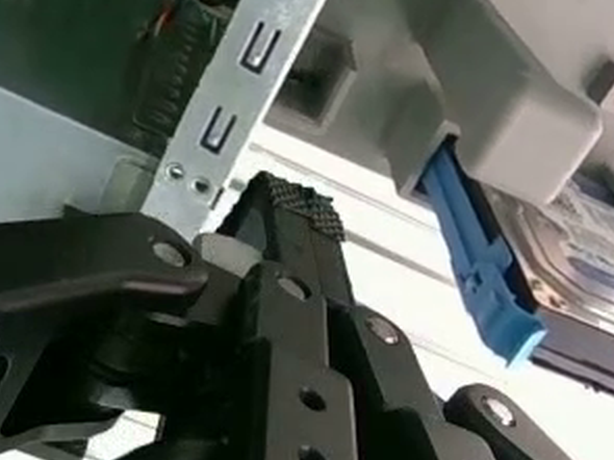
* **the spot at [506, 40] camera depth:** 26.4 cm
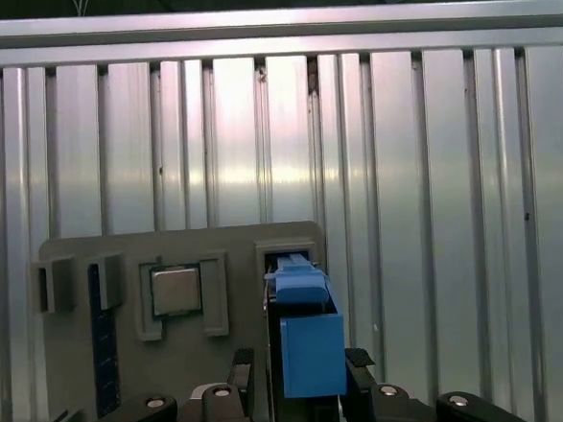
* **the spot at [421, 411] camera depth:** 11.0 cm
